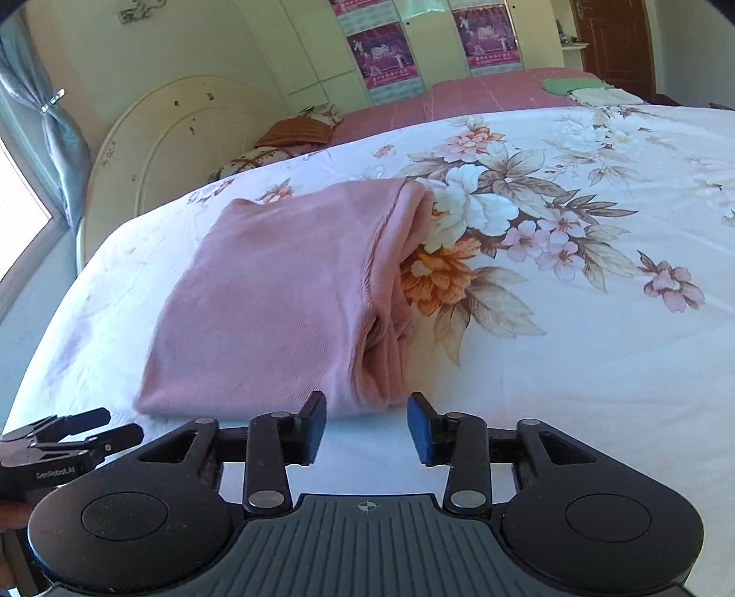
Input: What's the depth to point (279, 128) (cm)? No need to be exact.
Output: 155 centimetres.
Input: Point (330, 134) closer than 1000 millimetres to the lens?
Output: No.
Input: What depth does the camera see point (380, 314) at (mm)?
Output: 203 millimetres.
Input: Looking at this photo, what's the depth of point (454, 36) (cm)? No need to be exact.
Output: 163 centimetres.
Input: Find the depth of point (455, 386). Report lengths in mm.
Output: 187 millimetres.
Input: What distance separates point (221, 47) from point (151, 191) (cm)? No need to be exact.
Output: 119 centimetres.
